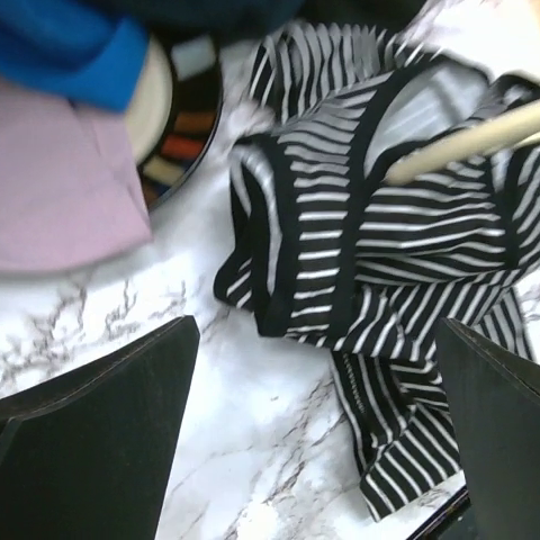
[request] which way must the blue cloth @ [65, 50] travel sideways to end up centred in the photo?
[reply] right
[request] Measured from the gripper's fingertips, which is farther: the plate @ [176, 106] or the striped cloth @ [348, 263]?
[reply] the plate
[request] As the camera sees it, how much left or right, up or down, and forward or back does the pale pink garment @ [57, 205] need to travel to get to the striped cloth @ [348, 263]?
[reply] right by 6.2 in; down by 1.3 in; back by 0.4 in
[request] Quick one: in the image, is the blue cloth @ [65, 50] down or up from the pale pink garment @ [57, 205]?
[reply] up
